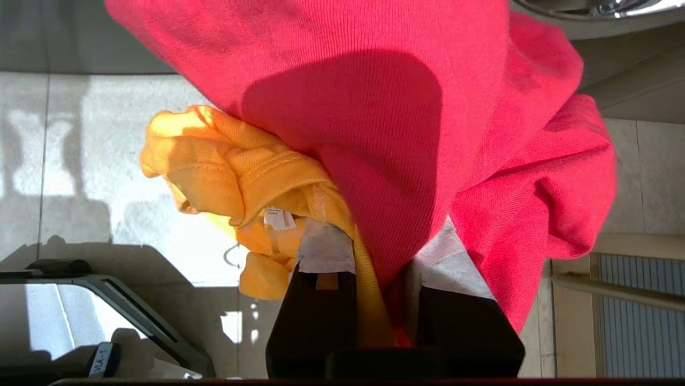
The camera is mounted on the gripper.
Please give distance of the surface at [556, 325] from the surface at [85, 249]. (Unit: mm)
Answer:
1040
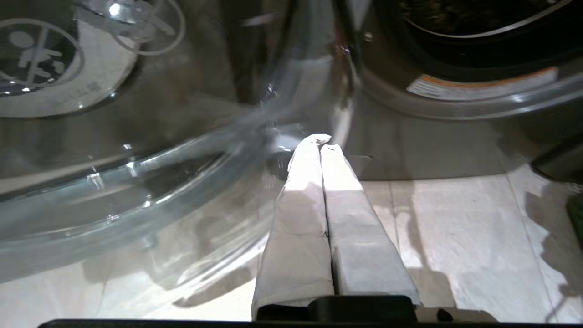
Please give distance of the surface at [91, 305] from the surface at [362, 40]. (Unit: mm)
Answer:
775
